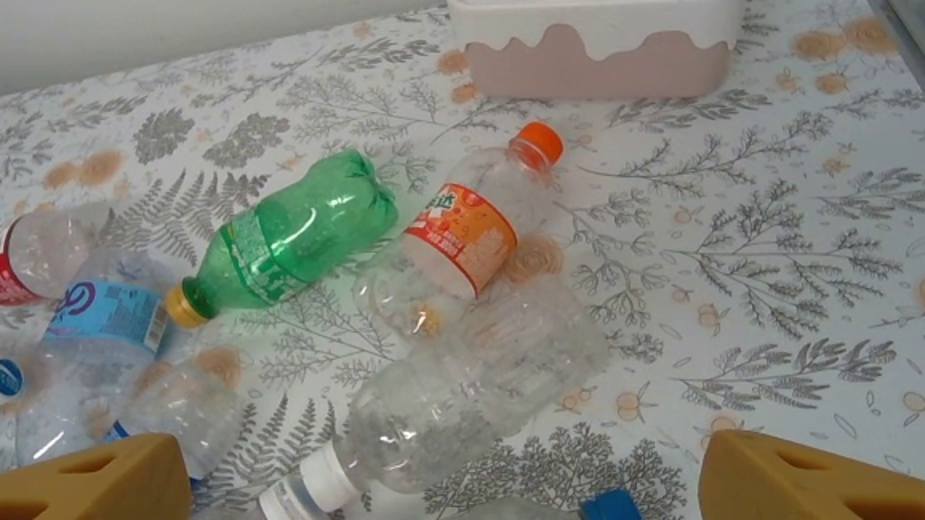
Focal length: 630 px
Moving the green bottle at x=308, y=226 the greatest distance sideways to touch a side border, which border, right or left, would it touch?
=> right
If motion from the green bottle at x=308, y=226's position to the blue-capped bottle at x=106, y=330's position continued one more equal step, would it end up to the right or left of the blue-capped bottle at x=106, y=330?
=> left
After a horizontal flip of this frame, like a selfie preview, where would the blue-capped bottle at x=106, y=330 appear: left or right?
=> right
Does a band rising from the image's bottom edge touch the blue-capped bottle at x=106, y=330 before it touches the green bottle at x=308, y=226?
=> yes
